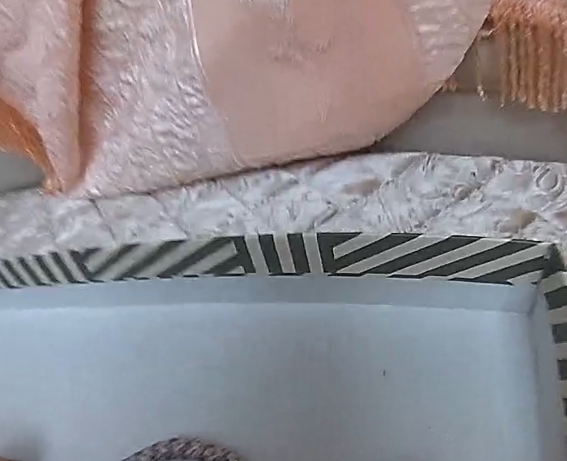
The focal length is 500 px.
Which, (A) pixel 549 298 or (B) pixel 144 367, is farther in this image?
(B) pixel 144 367

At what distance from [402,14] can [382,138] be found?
0.251 ft

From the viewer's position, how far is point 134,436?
165 millimetres

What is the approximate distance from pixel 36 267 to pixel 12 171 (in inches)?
7.88

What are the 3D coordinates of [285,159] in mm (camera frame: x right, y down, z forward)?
(2, -37, 258)

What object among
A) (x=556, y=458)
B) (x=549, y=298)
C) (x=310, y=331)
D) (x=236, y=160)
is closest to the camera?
(x=556, y=458)

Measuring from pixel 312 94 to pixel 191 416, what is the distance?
15.1 cm

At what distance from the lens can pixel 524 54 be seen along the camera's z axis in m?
0.194

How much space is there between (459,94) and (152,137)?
0.512 ft

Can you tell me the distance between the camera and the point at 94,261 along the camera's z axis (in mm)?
196

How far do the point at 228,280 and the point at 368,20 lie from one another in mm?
124

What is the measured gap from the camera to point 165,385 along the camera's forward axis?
7.03 inches

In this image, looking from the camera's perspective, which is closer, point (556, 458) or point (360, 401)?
point (556, 458)

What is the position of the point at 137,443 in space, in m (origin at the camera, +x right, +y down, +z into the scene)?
(-0.052, 0.075, 0.163)

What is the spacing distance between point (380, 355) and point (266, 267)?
0.051 meters

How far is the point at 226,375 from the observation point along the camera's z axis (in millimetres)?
176

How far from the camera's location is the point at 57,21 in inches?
9.07

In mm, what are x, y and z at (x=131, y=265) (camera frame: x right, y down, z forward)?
(-60, 13, 194)

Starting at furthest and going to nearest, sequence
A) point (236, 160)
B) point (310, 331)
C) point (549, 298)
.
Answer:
point (236, 160) > point (310, 331) > point (549, 298)

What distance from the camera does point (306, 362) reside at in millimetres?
174

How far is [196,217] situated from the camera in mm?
260

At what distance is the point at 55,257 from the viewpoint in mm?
198

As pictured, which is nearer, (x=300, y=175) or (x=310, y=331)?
(x=310, y=331)
